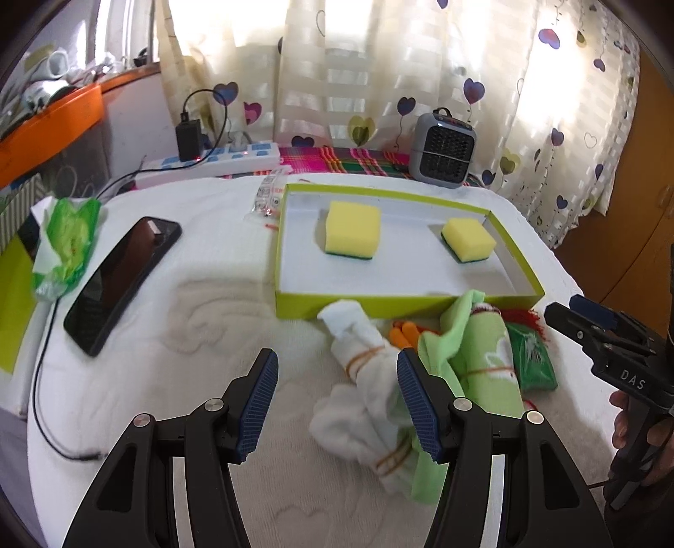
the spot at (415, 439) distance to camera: 12.1 cm
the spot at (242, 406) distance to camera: 7.4 cm
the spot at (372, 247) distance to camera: 23.5 cm
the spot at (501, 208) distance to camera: 40.9 cm
